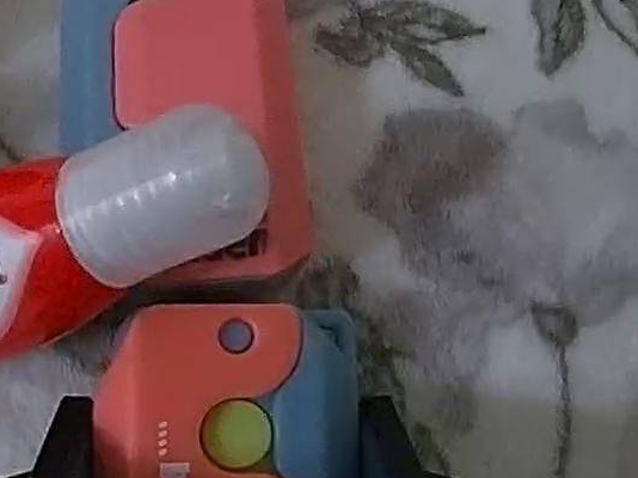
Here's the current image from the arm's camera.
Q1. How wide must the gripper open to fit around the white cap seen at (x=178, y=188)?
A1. Looks like 1.8 centimeters.

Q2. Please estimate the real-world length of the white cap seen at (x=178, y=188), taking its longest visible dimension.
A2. Around 2.7 centimeters, longest side.

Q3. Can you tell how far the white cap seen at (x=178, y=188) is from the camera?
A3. Looks like 8.9 centimeters.

